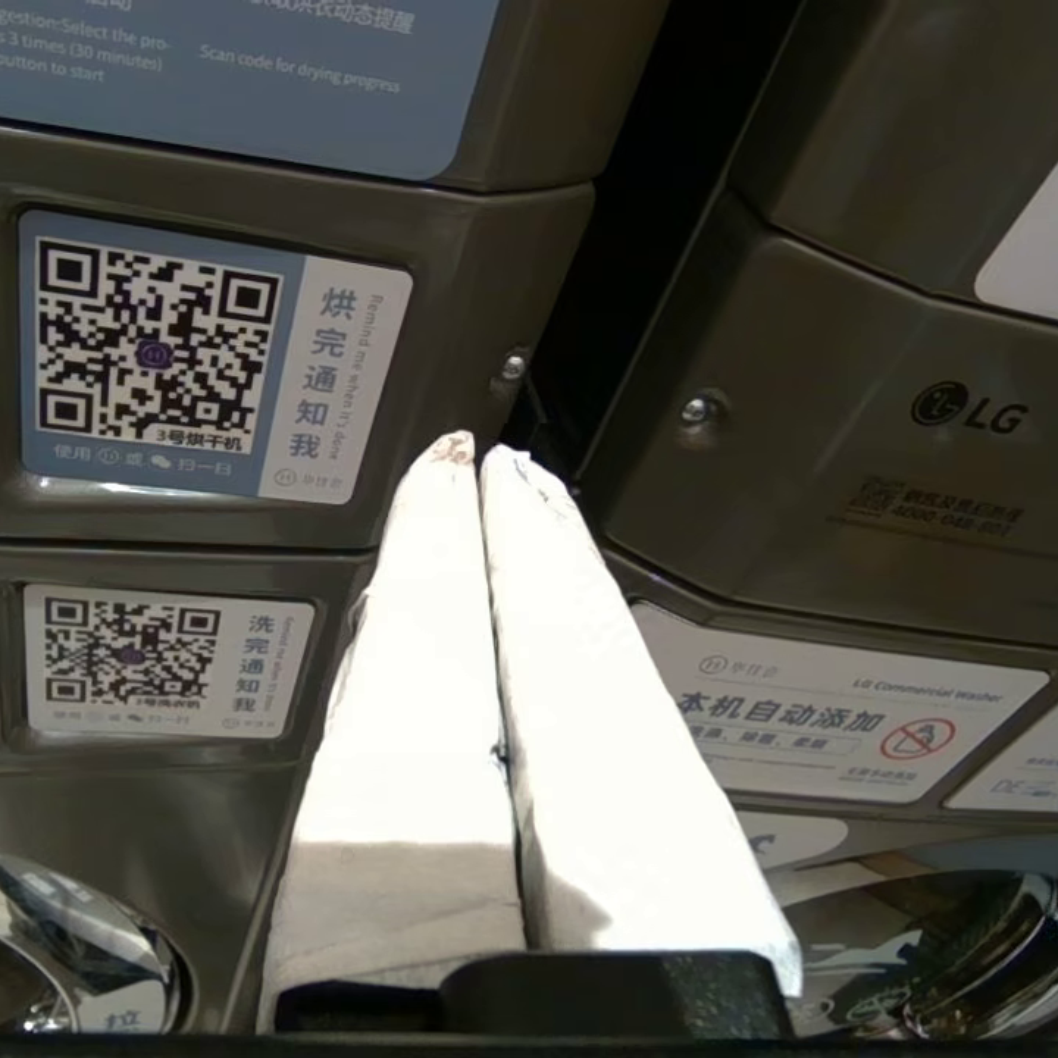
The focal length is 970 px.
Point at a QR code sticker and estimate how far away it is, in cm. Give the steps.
Pixel: (156, 325)
Opposite edges: (36, 332), (267, 366)
Apparent size = sqrt((267 - 36)^2 + (366 - 332)^2) = 233 px
Physical size ≈ 6.1 cm
Distance = focal length * physical size / apparent size = 970 * 6.1 / 233 = 25.4 cm
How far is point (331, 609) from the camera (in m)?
0.354
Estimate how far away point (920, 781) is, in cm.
46.1
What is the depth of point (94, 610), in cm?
33.3
